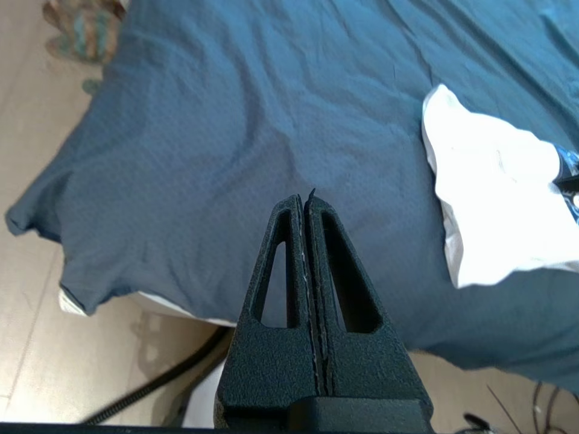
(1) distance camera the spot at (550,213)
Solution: Estimated at 19.7 in.
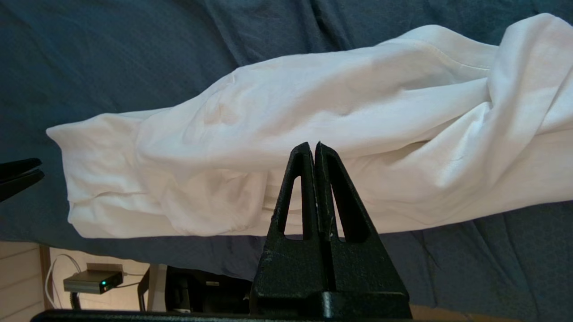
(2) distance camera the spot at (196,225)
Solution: Estimated at 12.8 in.
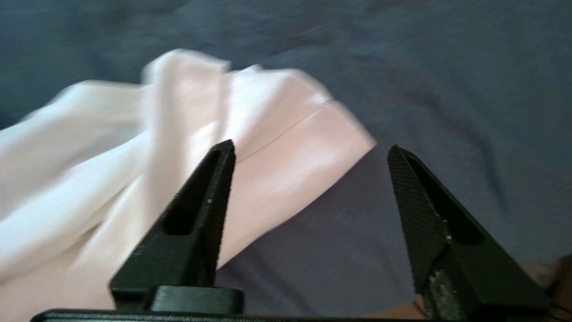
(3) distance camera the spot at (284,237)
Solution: Estimated at 9.7 in.
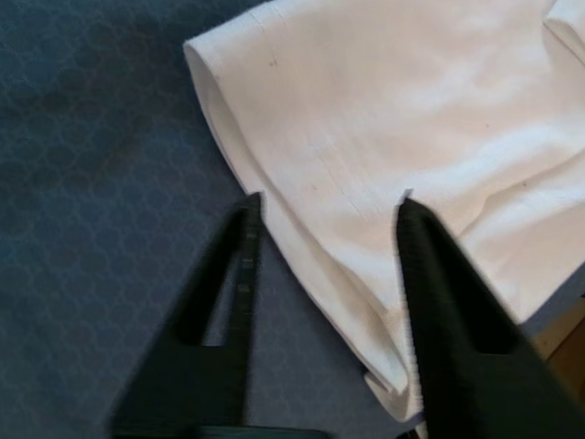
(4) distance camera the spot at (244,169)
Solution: Estimated at 6.1 in.
